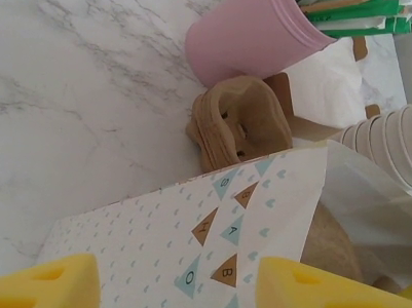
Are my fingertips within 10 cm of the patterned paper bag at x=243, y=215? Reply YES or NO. YES
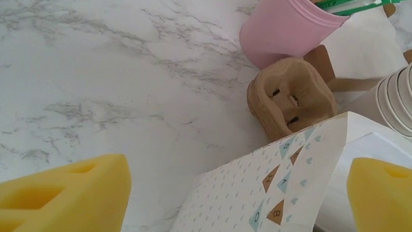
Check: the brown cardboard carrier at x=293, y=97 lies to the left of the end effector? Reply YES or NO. NO
